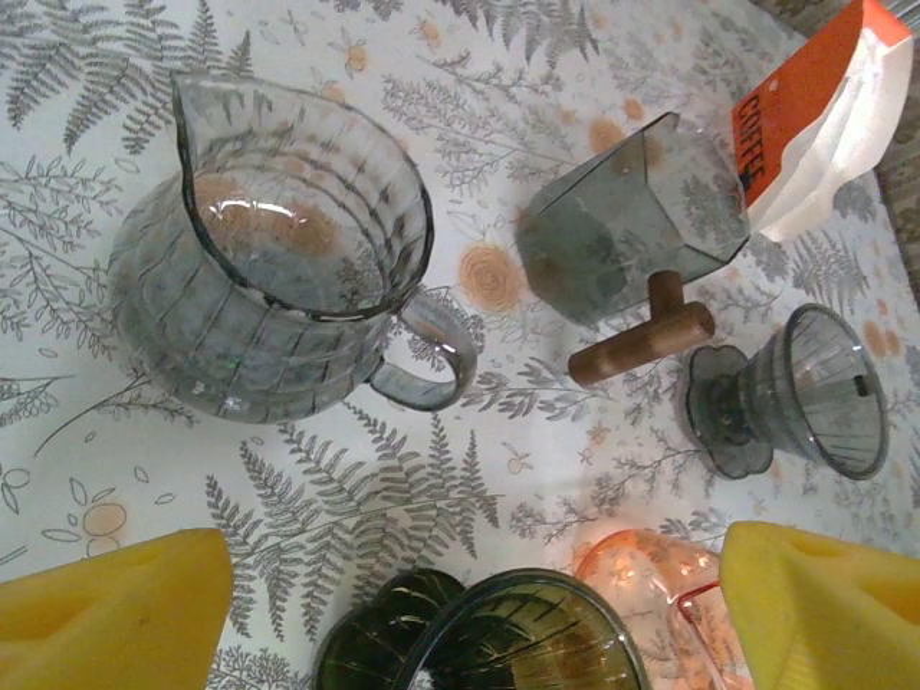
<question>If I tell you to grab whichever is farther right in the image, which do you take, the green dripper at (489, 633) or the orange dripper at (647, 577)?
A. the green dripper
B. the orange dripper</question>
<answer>B.</answer>
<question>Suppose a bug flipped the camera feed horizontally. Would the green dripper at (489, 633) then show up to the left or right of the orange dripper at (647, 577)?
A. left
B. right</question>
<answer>B.</answer>
